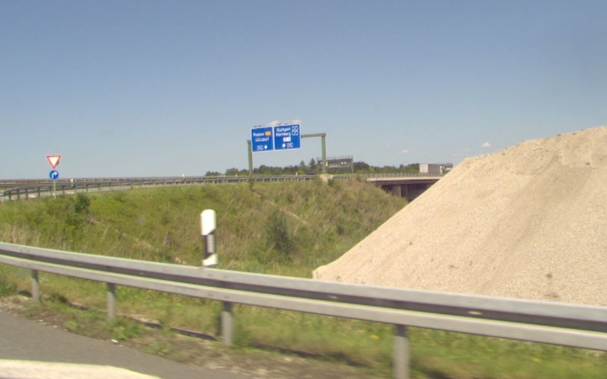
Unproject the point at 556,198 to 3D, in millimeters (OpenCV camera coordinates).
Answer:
(12136, 413, 28526)

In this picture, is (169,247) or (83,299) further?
(169,247)

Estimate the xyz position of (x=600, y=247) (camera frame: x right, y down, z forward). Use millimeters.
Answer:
(12342, 2302, 24664)

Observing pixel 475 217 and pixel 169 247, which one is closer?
pixel 475 217

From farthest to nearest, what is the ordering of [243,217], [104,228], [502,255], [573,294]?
[243,217] > [104,228] > [502,255] > [573,294]

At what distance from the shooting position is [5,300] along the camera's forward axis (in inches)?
352

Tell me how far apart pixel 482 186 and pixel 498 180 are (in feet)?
3.28

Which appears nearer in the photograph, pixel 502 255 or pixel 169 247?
pixel 502 255

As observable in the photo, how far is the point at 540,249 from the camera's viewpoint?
2615cm

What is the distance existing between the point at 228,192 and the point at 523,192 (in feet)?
154

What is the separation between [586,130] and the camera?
106ft

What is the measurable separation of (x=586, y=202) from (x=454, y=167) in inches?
603

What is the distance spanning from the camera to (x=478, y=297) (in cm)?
2561

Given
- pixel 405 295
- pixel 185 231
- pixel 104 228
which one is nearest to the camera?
pixel 405 295

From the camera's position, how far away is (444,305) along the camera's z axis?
26.5 meters

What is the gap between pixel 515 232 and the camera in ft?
92.0

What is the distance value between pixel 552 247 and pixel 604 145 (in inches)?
311

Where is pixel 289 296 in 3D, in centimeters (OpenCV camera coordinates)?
(-76, 579, 3417)

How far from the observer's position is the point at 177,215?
188 ft

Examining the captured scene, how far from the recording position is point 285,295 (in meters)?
33.8

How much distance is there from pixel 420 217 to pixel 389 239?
2.23 meters

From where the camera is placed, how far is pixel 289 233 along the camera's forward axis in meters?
67.0

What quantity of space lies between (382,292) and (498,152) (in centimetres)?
1236
